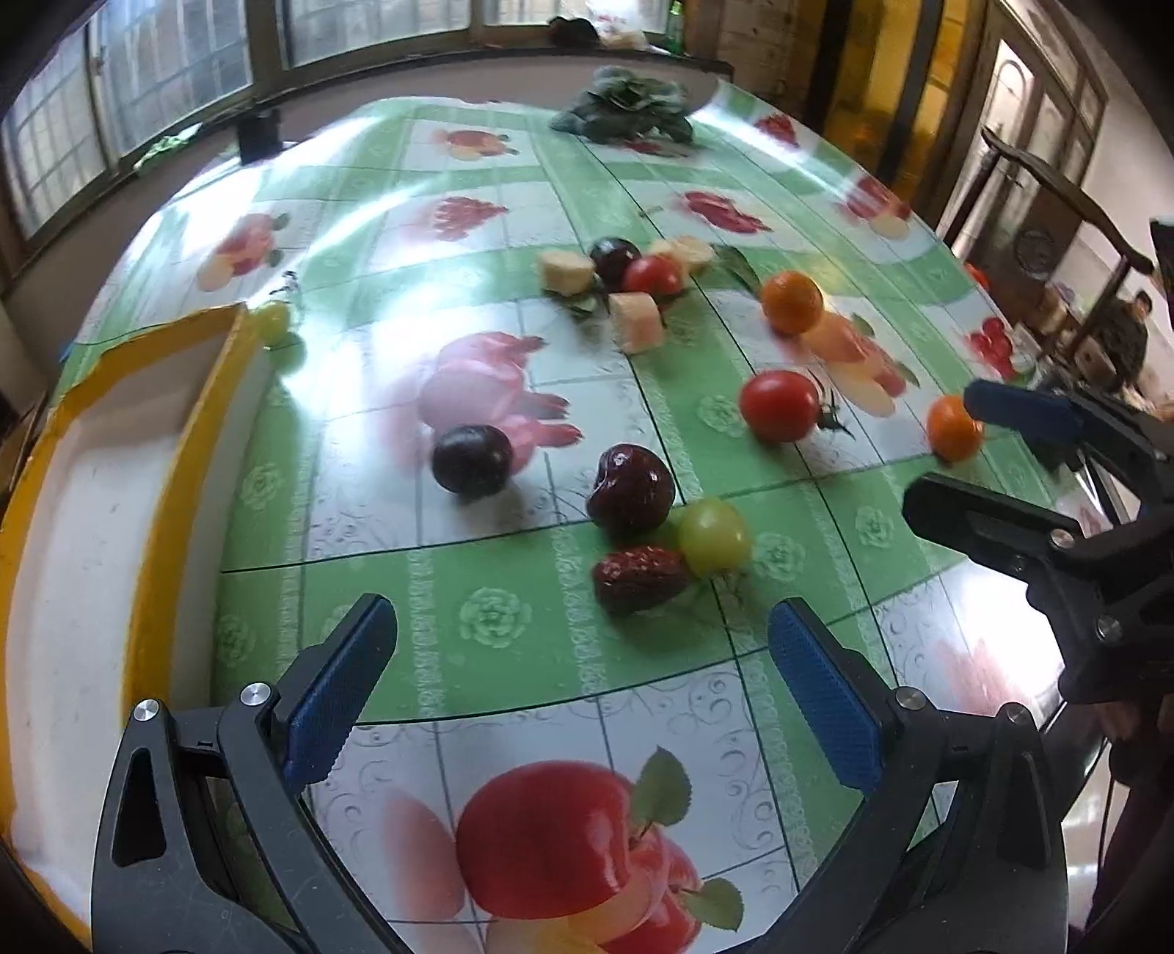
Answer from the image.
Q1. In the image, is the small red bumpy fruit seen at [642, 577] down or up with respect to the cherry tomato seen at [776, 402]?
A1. down

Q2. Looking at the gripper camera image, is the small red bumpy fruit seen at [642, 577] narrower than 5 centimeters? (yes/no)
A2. Yes

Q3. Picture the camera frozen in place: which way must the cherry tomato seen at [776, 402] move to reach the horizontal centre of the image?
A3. left

